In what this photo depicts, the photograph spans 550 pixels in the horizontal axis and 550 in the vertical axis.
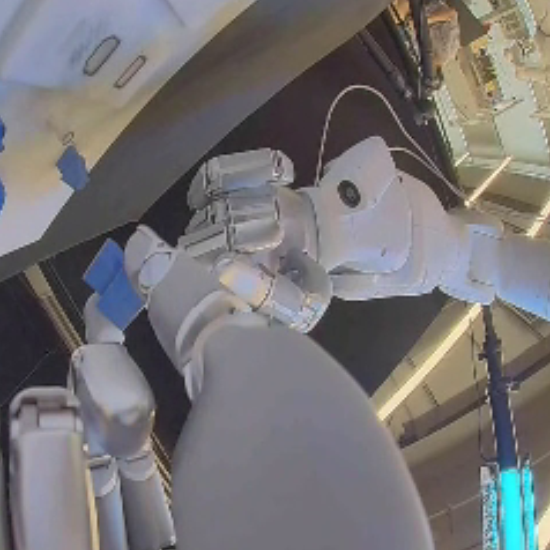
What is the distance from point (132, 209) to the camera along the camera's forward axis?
580mm

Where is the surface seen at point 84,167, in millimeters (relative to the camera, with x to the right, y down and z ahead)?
(-140, -75, 209)

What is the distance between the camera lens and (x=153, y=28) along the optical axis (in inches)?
6.40

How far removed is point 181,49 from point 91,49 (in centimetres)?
9.8

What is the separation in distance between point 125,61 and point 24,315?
2.703 ft

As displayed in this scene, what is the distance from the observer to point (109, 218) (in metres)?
0.49

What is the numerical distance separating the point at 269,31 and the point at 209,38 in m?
0.11

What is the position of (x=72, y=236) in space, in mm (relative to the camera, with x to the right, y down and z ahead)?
(-286, -58, 390)

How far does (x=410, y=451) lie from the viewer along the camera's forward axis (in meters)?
3.03

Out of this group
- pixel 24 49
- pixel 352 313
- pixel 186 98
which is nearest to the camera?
pixel 24 49

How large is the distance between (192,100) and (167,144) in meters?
0.09

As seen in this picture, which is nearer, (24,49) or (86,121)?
(24,49)

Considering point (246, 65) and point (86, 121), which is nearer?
point (86, 121)

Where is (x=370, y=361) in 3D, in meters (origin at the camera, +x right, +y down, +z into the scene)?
(0.470, 0.310, 1.475)

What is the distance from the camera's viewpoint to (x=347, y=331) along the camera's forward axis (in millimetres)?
1416

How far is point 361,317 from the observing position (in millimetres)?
1432

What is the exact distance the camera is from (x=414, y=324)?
60.83 inches

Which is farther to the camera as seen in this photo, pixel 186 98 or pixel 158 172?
pixel 158 172

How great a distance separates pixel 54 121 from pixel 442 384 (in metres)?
3.86

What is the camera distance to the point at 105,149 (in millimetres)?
260

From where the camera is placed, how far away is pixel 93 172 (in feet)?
0.92

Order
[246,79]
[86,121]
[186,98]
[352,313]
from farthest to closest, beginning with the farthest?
1. [352,313]
2. [246,79]
3. [186,98]
4. [86,121]

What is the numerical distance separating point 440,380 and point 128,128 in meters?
3.74
